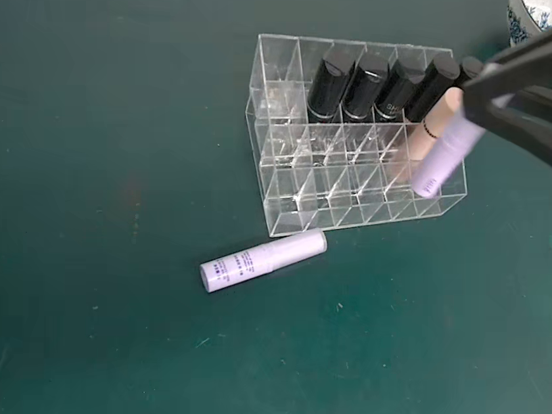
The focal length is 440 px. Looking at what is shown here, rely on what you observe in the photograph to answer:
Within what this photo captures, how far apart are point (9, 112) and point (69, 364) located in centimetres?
14.7

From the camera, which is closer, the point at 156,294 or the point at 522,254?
the point at 156,294

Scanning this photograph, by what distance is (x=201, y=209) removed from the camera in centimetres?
30.3

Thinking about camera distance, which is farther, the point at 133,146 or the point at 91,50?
the point at 91,50

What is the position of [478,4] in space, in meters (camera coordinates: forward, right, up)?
(0.459, 0.222, 0.207)

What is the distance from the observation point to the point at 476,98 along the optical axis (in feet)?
0.529

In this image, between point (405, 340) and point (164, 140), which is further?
point (164, 140)

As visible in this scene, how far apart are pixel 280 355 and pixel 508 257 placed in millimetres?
205

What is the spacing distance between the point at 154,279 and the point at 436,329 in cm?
18.8

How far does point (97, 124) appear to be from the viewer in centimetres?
31.4

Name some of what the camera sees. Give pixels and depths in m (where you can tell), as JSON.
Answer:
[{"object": "organizer", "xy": [289, 181]}, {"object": "lilac lipstick", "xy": [443, 161], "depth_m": 0.239}]

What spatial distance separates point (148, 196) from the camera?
0.300 meters

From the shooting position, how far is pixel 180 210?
0.985 ft

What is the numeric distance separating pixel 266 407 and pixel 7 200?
180 millimetres

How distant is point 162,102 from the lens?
0.330 meters

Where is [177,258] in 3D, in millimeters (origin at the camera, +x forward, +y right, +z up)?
(287, -56, -30)

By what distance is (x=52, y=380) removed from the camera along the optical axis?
25.1 cm

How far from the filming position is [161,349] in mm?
264
